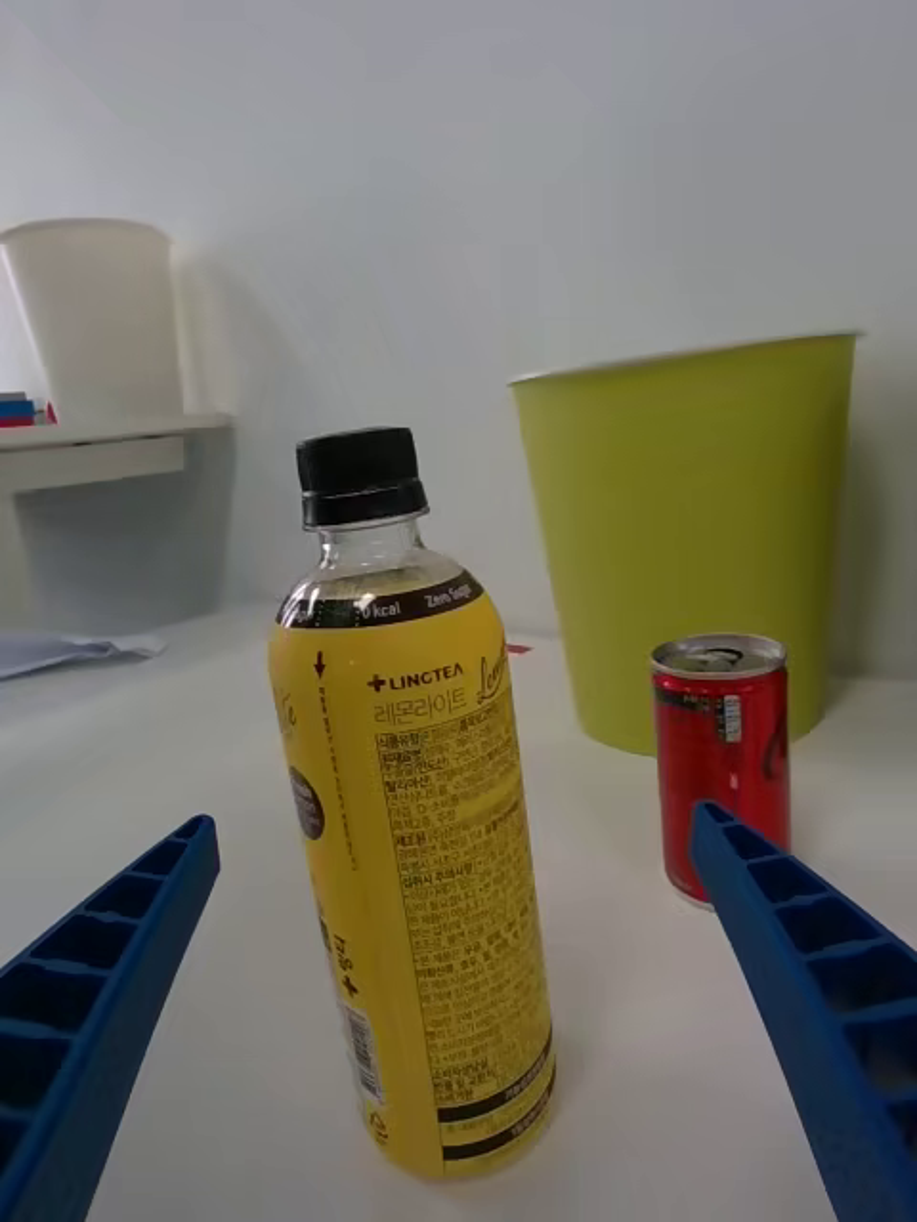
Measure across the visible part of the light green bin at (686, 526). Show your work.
Actual size: about 16.5 cm
Edges: (551, 575), (836, 531)
Size in pixels = sqrt((836 - 551)^2 + (575 - 531)^2) = 288 px
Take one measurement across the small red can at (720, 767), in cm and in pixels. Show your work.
Actual size: about 5.0 cm
Edges: (657, 769), (787, 766)
Size in pixels = sqrt((787 - 657)^2 + (769 - 766)^2) = 130 px
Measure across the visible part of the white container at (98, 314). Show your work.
Actual size: about 23.8 cm
Edges: (82, 219), (100, 426)
Size in pixels = sqrt((100 - 82)^2 + (426 - 219)^2) = 208 px
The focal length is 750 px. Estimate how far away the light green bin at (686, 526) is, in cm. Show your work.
Distance = focal length * actual size / size in pixels = 750 * 16.5 / 288 = 43.0 cm
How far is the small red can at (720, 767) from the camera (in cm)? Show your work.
Distance = focal length * actual size / size in pixels = 750 * 5.0 / 130 = 28.8 cm
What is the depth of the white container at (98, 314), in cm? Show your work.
Distance = focal length * actual size / size in pixels = 750 * 23.8 / 208 = 85.8 cm
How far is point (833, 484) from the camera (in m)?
0.413
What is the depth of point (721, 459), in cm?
38.1
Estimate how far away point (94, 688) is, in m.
0.749
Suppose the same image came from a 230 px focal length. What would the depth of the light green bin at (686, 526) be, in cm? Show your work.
Distance = focal length * actual size / size in pixels = 230 * 16.5 / 288 = 13.2 cm
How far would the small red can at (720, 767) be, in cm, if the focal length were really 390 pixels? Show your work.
Distance = focal length * actual size / size in pixels = 390 * 5.0 / 130 = 15.0 cm
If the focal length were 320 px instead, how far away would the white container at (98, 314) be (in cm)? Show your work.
Distance = focal length * actual size / size in pixels = 320 * 23.8 / 208 = 36.6 cm
